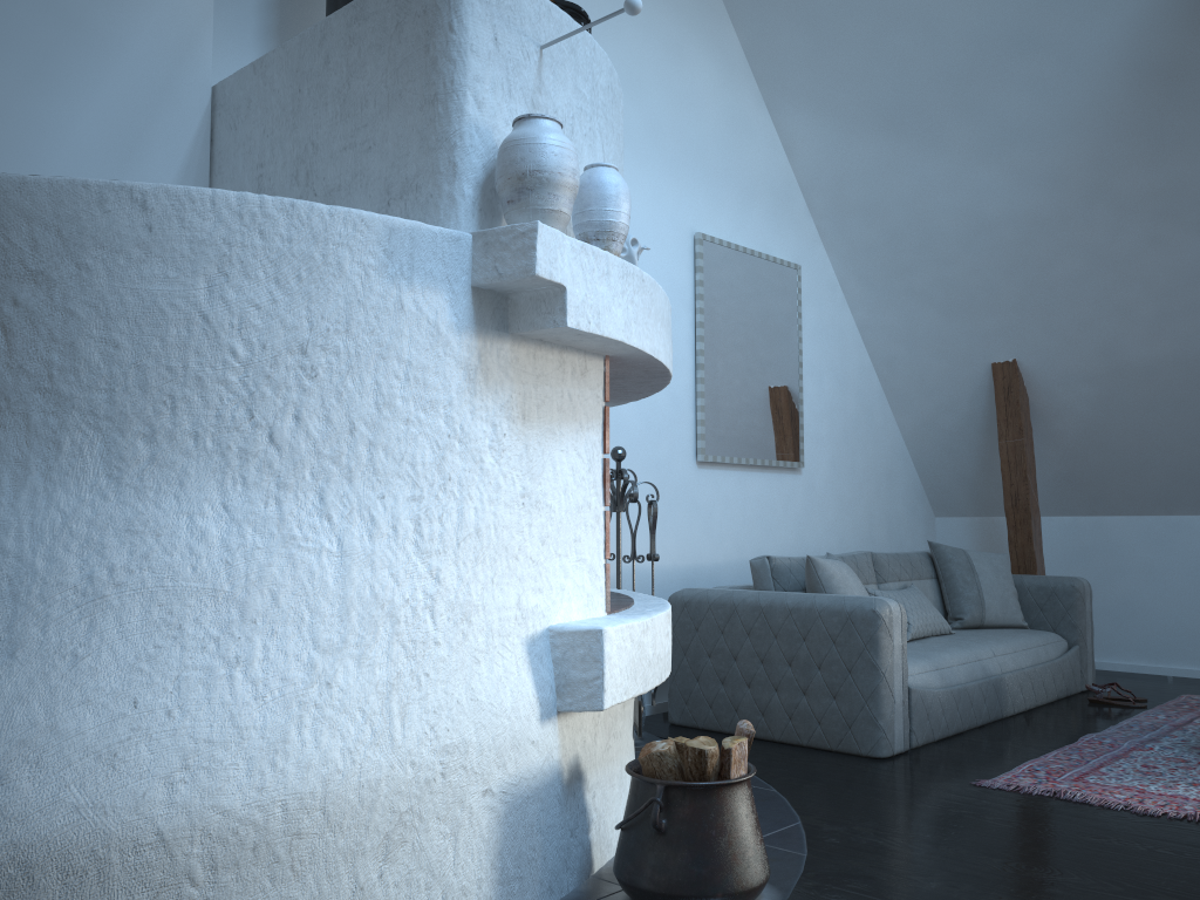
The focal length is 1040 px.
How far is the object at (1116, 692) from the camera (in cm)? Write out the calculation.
Opposite edges: (1087, 692), (1146, 697)
True size ≈ 30.0 cm
Size in the image = √((1146 - 1087)² + (697 - 692)²) = 59 px
Depth = focal length · true size / size in the image = 1040 · 30.0 / 59 = 528.8 cm
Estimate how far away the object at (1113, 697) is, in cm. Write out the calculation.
Opposite edges: (1086, 690), (1146, 699)
True size ≈ 30.5 cm
Size in the image = √((1146 - 1086)² + (699 - 690)²) = 61 px
Depth = focal length · true size / size in the image = 1040 · 30.5 / 61 = 520.0 cm
